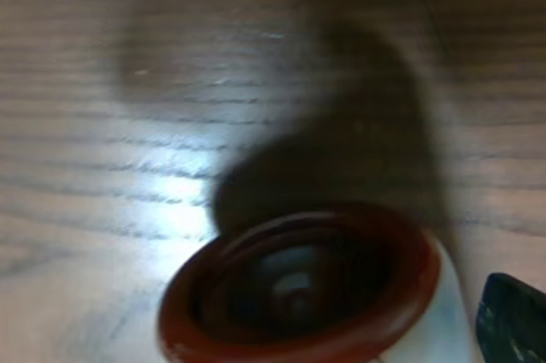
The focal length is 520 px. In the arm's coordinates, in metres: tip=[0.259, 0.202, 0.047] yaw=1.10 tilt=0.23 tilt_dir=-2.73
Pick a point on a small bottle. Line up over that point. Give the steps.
Small bottle: pixel (322, 357)
Going straight down, the gripper lands at: (241, 205)
Error right in the image ≈ 0.022 m
Error up in the image ≈ -0.009 m
Image right, in the arm's axes = (cos(yaw), sin(yaw)) = (cos(1.10), sin(1.10)) = (0.454, 0.891)
Image up, in the arm's axes = (-sin(yaw), cos(yaw)) = (-0.891, 0.454)
Move = error right × image right + error up × image up = 0.022 × (0.454, 0.891) + (-0.009) × (-0.891, 0.454) = (0.018, 0.016) m
Target = tip + move = (0.259, 0.202) + (0.018, 0.016) = (0.277, 0.218) m
Length of the move = √(0.018² + 0.016²) = 0.024 m
Lined up before moving (within 0.02 m)? 0.024 ≥ 0.02, so no
